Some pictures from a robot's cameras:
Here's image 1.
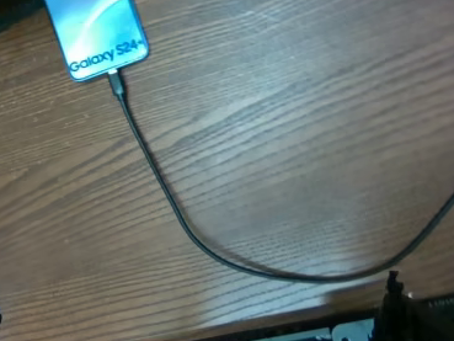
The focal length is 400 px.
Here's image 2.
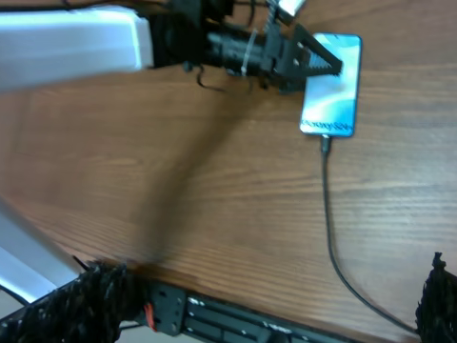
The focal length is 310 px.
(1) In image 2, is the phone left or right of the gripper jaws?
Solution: Right
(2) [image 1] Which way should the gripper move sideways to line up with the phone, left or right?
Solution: Left
